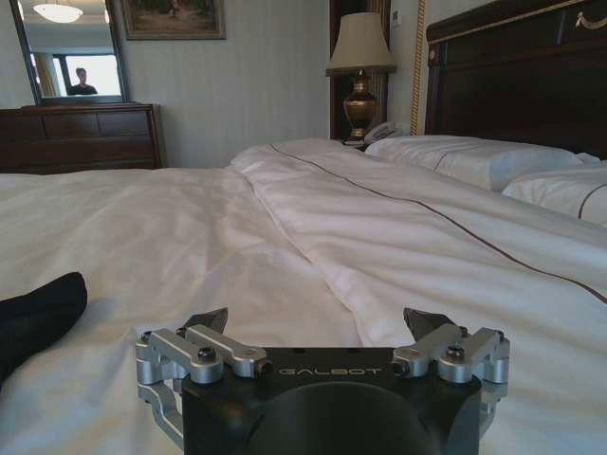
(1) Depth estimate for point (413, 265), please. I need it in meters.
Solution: 0.39
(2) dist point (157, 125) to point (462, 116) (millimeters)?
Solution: 2310
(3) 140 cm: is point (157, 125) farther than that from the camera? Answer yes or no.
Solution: Yes
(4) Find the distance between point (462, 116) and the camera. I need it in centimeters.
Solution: 171
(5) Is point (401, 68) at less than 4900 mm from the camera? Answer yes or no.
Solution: Yes
